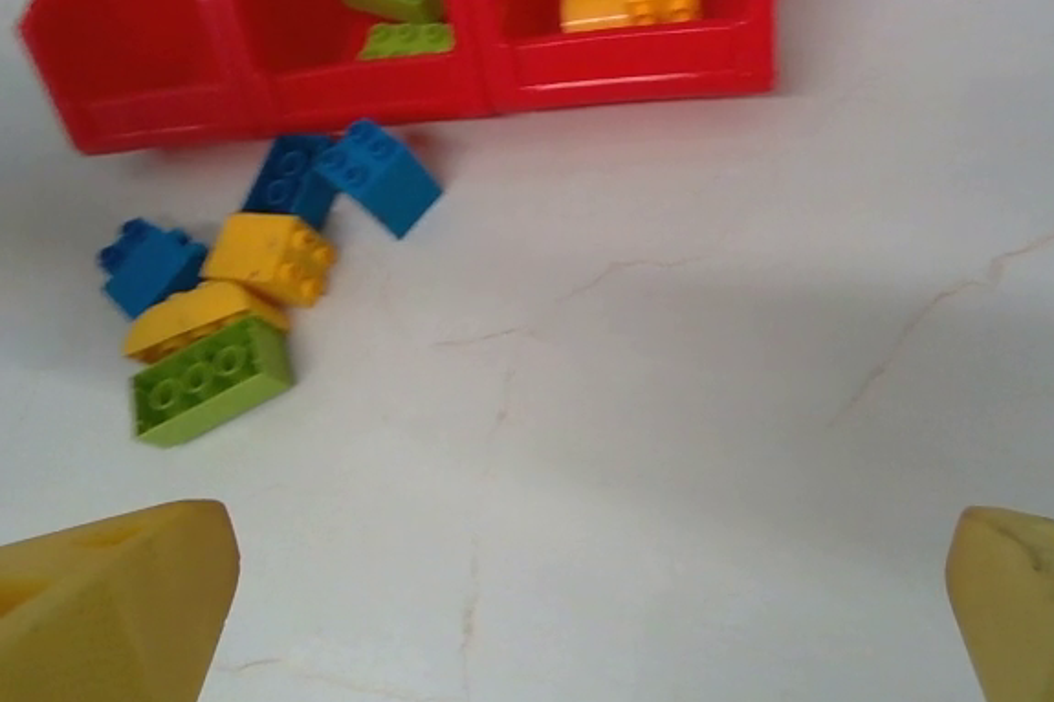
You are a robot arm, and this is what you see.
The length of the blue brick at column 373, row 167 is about 47mm.
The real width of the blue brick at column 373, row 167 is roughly 31mm.
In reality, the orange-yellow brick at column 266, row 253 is 48mm wide.
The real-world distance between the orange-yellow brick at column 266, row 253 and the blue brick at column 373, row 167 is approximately 60mm.
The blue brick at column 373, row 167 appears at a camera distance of 306mm.
